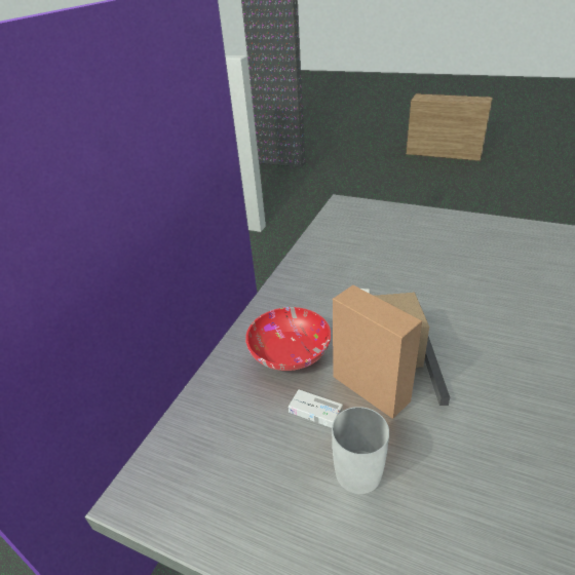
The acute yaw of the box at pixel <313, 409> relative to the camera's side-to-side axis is 26°.
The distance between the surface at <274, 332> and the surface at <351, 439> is 21.2 cm.
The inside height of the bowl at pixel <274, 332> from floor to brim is 2.6 cm.
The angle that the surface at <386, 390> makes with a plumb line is 0°.
